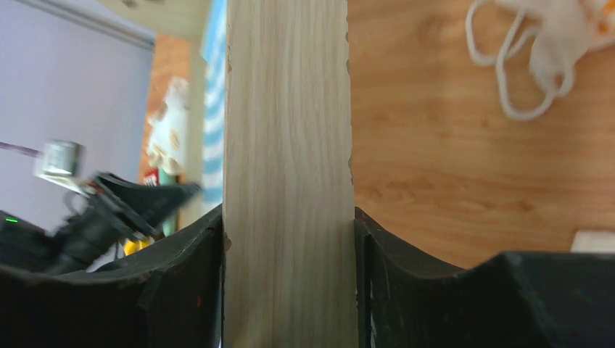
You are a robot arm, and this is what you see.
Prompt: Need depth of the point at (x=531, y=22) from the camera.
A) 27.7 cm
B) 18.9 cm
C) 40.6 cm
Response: A

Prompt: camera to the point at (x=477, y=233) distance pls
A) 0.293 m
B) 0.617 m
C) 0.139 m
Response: A

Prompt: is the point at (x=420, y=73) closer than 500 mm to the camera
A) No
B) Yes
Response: B

